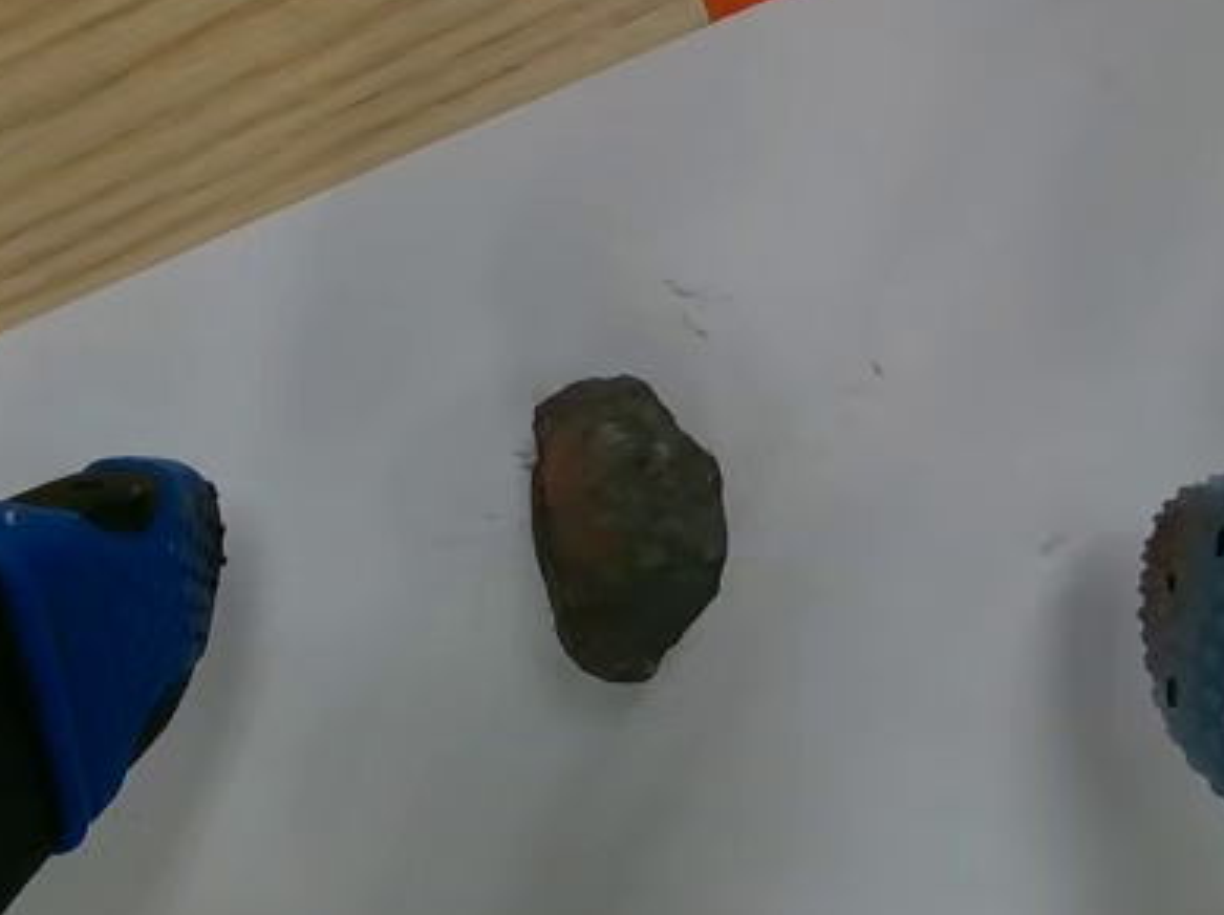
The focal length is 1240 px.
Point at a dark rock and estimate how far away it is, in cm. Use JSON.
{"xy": [627, 488], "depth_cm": 11.7}
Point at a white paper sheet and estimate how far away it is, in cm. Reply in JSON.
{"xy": [1074, 212], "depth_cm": 12.4}
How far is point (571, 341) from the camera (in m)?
0.129
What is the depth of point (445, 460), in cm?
13.2
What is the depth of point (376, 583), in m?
0.135
